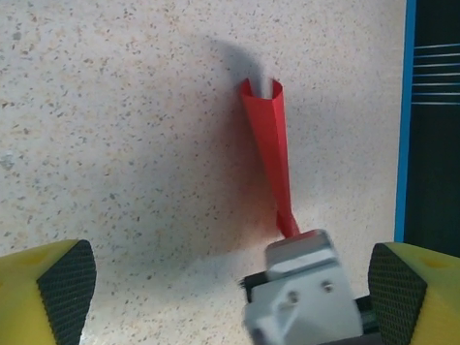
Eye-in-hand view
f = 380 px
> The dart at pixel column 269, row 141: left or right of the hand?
right
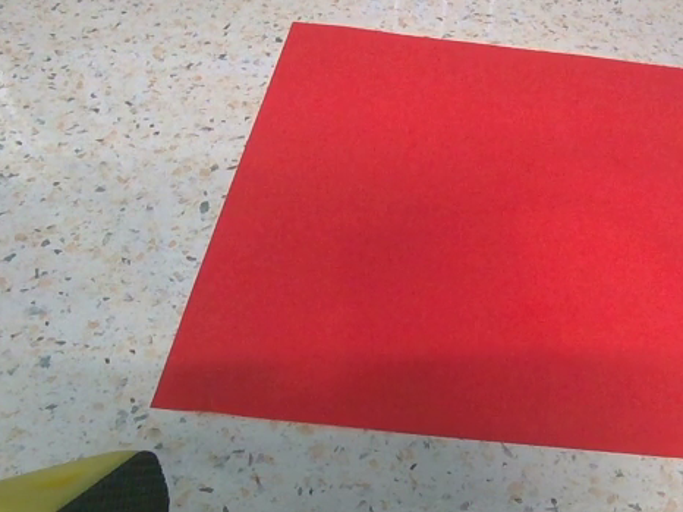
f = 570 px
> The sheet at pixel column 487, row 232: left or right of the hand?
right
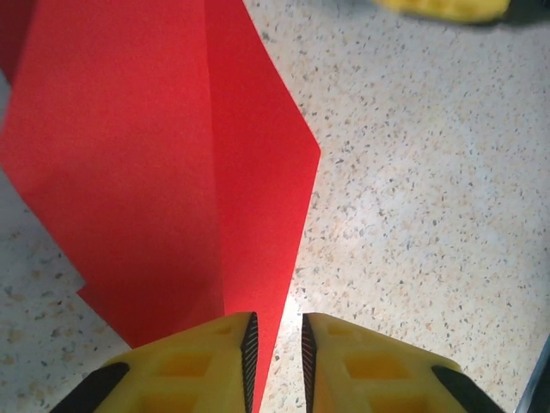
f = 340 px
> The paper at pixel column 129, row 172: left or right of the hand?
left
